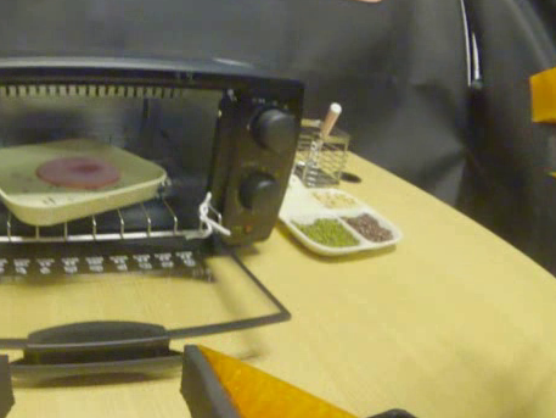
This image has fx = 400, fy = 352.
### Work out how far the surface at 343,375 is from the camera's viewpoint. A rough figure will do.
about 30 centimeters

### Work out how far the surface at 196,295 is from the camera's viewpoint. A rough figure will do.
about 34 centimeters

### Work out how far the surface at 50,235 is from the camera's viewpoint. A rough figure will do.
about 31 centimeters

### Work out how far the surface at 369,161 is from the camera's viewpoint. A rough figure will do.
about 89 centimeters

